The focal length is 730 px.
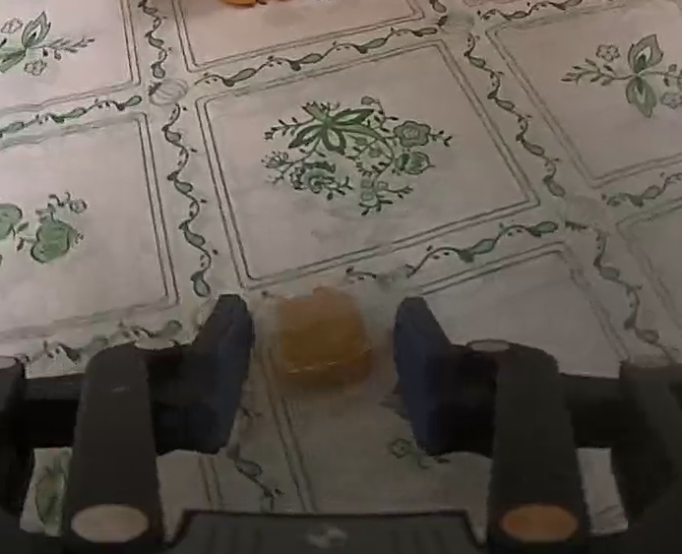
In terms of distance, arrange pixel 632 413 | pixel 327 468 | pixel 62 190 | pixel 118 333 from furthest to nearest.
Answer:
1. pixel 62 190
2. pixel 118 333
3. pixel 327 468
4. pixel 632 413

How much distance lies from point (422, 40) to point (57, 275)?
0.140 m

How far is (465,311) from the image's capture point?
0.183 metres

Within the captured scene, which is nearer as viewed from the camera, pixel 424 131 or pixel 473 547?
pixel 473 547

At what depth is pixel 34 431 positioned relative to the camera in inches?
3.63

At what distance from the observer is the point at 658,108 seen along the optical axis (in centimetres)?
21.8

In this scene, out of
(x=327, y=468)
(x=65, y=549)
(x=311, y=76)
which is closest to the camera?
(x=65, y=549)

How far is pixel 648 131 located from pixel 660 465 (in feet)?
0.544

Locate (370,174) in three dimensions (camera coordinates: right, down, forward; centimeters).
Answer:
(0.8, -2.9, 20.9)

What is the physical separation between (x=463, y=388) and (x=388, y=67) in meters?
0.153

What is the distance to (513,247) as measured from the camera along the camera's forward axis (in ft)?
0.632

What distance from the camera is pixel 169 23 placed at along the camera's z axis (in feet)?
0.812

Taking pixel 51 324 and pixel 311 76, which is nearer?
pixel 51 324

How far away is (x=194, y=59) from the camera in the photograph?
237 millimetres

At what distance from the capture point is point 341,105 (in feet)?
0.733

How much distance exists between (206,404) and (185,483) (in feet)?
0.235

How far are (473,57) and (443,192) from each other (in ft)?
0.190

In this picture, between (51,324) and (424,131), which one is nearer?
(51,324)

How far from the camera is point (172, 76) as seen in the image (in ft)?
0.762

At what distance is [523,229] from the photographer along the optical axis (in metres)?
0.196

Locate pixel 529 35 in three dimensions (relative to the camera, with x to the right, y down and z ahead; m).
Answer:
(0.066, -0.081, 0.238)

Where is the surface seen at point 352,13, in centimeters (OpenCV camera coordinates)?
(0.4, -9.2, 24.7)
